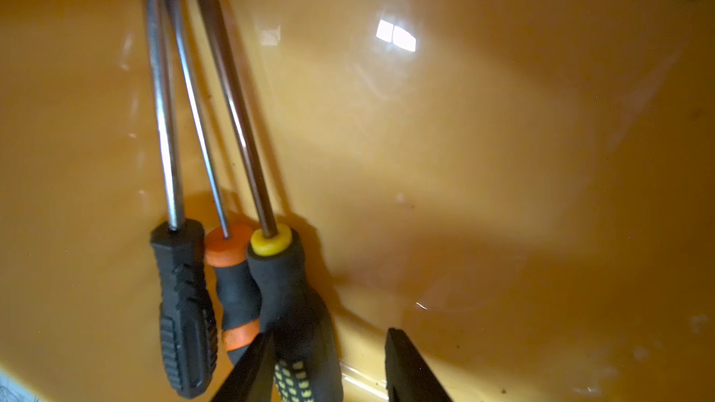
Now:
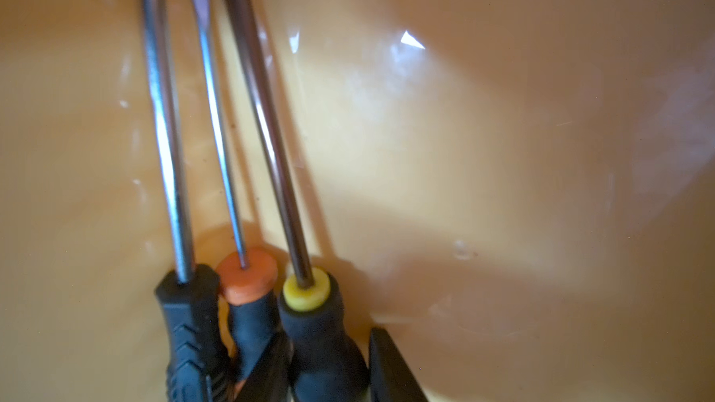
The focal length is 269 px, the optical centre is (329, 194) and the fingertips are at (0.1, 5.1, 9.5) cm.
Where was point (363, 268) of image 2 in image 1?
[318, 224]
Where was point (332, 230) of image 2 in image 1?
[290, 190]
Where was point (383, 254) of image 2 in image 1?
[336, 210]
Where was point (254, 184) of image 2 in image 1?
[228, 151]
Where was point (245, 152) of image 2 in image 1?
[219, 121]
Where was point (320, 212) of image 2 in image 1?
[280, 174]
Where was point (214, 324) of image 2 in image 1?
[201, 277]
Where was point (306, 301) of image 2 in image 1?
[272, 247]
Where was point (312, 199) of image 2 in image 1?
[273, 161]
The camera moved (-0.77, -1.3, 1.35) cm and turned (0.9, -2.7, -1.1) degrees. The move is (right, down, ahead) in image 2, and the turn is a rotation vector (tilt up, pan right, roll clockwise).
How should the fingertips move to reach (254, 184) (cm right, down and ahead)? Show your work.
Match in image 1: (228, 151)
Lens distortion: small, but non-square pixels can throw off triangulation
Depth by eye ~ 8.8 cm
Right of the camera = (x - centre x) * depth / focal length = (254 - 329) * 8.8 / 269 = -2.5 cm
Down from the camera = (y - centre y) * depth / focal length = (184 - 194) * 8.8 / 269 = -0.3 cm
From the fingertips = (right, down, depth) - fingertips = (-2.5, -0.3, 8.8) - (0.1, 5.1, 9.5) = (-2.6, -5.4, -0.7) cm
Between the fingers? no
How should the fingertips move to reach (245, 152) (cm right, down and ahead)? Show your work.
Match in image 1: (219, 121)
Lens distortion: small, but non-square pixels can throw off triangulation
Depth by eye ~ 8.3 cm
Right of the camera = (x - centre x) * depth / focal length = (245 - 329) * 8.3 / 269 = -2.6 cm
Down from the camera = (y - centre y) * depth / focal length = (152 - 194) * 8.3 / 269 = -1.3 cm
From the fingertips = (right, down, depth) - fingertips = (-2.6, -1.3, 8.3) - (0.1, 5.1, 9.5) = (-2.7, -6.4, -1.2) cm
Between the fingers? no
